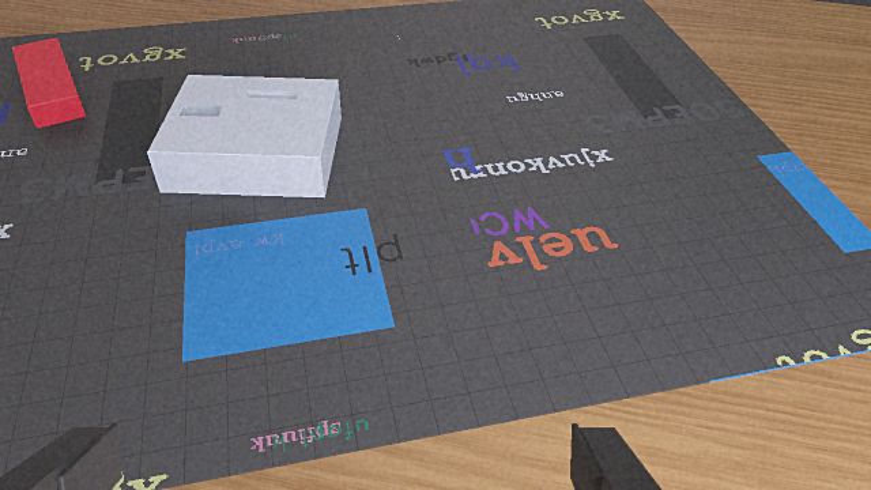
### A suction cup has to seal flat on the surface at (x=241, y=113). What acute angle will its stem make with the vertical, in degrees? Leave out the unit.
0

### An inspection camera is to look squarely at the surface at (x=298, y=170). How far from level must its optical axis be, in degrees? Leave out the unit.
0

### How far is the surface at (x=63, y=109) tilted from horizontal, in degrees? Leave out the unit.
90

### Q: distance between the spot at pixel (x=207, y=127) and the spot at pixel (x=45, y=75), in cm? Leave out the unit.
13

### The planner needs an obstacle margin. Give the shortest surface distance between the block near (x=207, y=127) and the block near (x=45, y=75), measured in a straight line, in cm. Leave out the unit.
6

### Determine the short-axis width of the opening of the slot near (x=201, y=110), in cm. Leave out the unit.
1

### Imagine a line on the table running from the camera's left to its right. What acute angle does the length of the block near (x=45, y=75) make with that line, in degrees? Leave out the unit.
61

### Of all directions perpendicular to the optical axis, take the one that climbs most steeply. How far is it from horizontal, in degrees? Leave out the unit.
46

